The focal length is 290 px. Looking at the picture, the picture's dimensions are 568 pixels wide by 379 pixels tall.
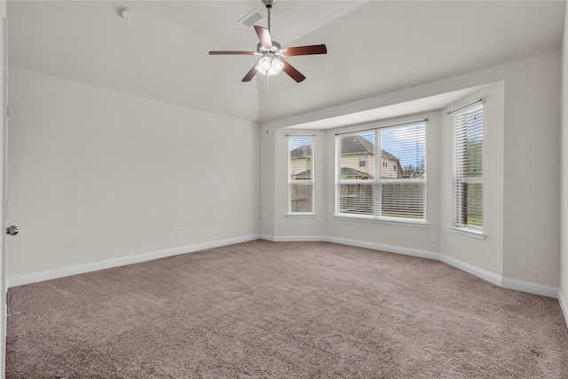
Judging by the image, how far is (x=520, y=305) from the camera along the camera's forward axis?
9.36ft

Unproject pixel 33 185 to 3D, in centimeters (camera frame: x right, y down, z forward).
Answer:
(-307, -4, 351)

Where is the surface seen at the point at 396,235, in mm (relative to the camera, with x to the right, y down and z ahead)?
(1994, 820, 5082)

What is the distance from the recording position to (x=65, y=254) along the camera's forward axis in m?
3.76

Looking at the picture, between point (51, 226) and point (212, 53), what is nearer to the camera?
point (212, 53)

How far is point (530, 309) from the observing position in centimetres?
277

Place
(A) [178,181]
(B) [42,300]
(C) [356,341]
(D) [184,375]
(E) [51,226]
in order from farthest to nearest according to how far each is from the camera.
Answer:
1. (A) [178,181]
2. (E) [51,226]
3. (B) [42,300]
4. (C) [356,341]
5. (D) [184,375]

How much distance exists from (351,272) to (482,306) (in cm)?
153

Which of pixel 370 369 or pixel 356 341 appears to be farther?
pixel 356 341

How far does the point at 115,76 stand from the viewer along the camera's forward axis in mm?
4000

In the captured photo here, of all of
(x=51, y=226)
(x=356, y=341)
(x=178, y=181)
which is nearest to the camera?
(x=356, y=341)

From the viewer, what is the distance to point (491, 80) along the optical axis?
342cm

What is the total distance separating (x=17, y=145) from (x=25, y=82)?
772 millimetres

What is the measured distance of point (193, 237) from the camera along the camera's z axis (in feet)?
17.1

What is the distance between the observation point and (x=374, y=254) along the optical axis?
4.96 meters

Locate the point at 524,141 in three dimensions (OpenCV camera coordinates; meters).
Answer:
(2.68, -0.54, 3.20)

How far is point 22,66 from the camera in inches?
134

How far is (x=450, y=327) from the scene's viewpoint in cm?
241

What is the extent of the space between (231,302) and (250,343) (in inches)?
32.7

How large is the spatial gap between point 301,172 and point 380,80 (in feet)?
8.51

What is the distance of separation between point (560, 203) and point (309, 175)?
4.02 m

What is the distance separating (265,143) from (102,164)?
3213 mm

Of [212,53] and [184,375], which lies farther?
[212,53]
